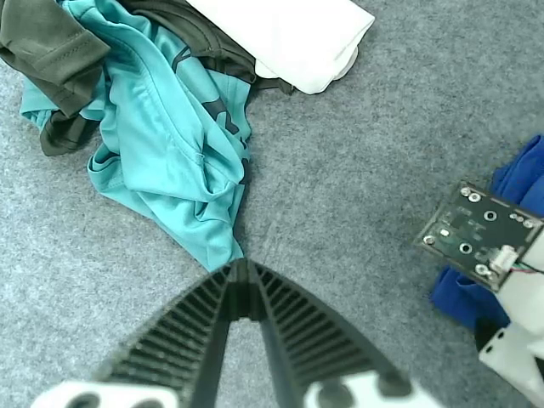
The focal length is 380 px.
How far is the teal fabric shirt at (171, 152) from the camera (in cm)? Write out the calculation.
Real size ~ 17.3 cm
Opposite edges: (150, 23), (188, 252)
Apparent size = sqrt((188 - 150)**2 + (252 - 23)**2) = 232 px
Depth = focal length * real size / apparent size = 380 * 17.3 / 232 = 28.3 cm
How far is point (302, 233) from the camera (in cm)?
30.3
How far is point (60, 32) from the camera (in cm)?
22.7
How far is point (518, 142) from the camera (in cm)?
30.5
